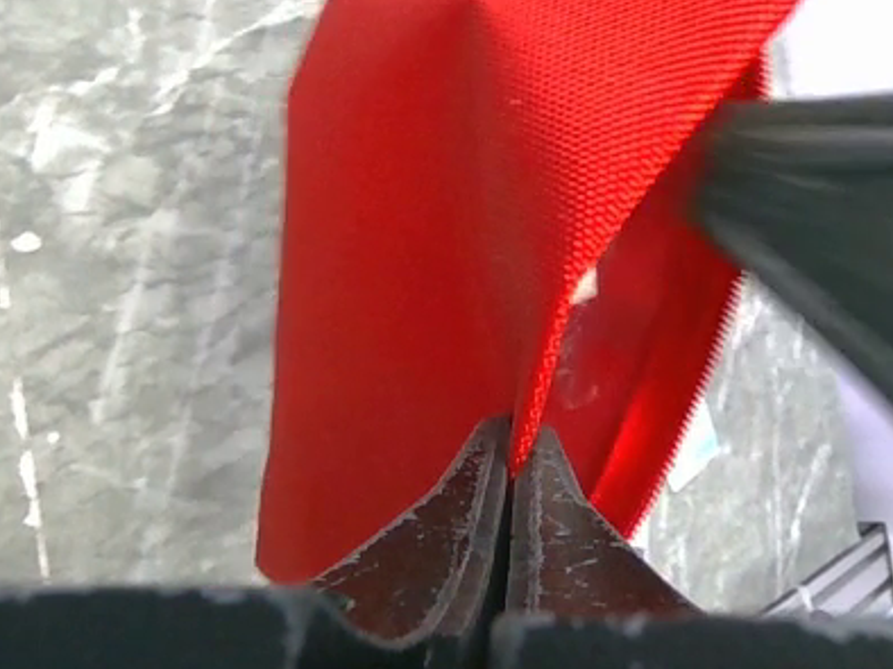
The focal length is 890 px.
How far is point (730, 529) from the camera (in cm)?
57.4
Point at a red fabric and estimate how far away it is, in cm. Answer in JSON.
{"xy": [522, 53], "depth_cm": 12.8}
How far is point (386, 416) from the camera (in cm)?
16.9
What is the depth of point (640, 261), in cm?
19.0
